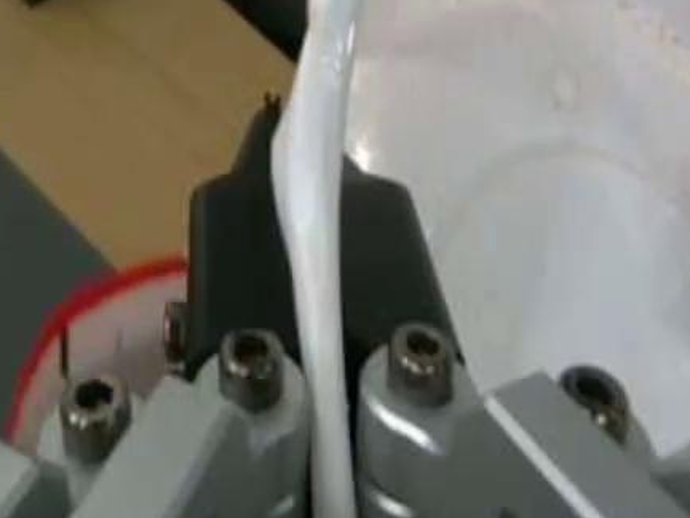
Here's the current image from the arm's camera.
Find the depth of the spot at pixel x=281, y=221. 0.115 m.
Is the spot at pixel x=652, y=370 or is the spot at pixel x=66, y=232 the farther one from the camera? The spot at pixel x=66, y=232.
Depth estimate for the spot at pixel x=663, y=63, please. 0.212 m.
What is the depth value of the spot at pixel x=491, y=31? 0.194 m.
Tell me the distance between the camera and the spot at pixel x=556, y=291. 0.191 m.
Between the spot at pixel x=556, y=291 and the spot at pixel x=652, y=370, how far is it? 0.027 m.
